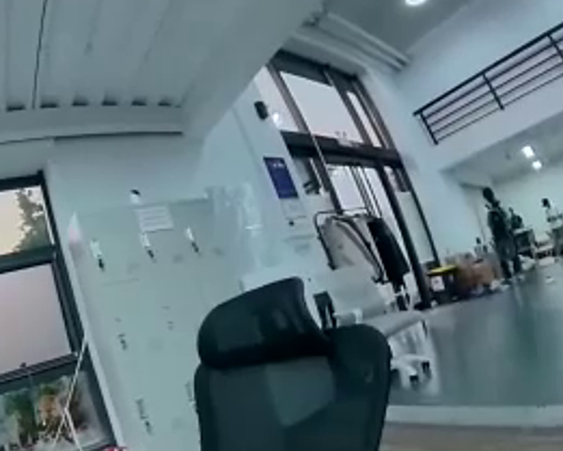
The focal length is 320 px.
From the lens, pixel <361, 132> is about 5.70 m away.
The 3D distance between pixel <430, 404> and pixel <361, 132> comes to 4.69 m.
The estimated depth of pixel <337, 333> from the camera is 0.63 m.
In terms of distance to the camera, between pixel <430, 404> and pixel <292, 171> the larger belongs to pixel <292, 171>.
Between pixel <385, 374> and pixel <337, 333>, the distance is 0.12 m.
